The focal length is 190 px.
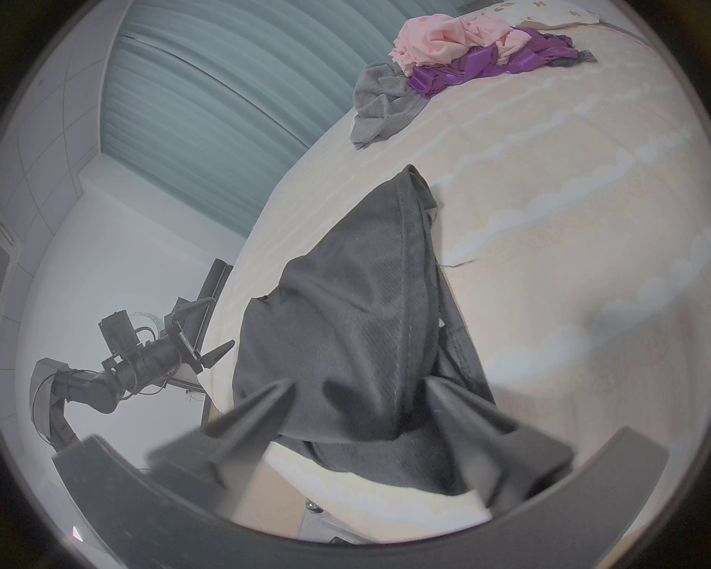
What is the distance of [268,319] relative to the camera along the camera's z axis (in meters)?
0.26

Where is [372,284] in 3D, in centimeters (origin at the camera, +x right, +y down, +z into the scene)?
(1.3, -0.1, 14.2)

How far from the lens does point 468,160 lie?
0.13 metres

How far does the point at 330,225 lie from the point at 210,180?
7.510ft

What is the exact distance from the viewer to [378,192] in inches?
6.98

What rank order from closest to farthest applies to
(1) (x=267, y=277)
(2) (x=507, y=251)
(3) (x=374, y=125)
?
(2) (x=507, y=251) < (3) (x=374, y=125) < (1) (x=267, y=277)

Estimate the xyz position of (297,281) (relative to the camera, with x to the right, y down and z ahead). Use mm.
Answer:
(-66, -4, 216)

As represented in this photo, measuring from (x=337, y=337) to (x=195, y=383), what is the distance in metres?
2.71

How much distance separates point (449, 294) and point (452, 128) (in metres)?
0.20

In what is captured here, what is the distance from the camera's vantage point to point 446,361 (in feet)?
0.29

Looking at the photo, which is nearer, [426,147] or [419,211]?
[419,211]

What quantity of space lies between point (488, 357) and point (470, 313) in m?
0.03

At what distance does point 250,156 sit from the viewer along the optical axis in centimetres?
141.3

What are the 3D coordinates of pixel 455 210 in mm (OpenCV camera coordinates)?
(74, -55, 127)

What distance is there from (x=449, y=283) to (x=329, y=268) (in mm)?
113

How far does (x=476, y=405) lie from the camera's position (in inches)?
2.88

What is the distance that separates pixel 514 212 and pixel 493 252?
0.105ft

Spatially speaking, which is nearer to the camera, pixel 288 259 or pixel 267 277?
pixel 288 259

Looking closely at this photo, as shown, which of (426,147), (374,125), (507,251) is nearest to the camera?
(507,251)

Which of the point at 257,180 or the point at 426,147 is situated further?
the point at 257,180

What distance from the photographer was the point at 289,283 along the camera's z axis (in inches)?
9.25

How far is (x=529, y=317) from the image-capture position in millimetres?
72

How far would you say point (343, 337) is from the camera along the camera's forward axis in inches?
5.61
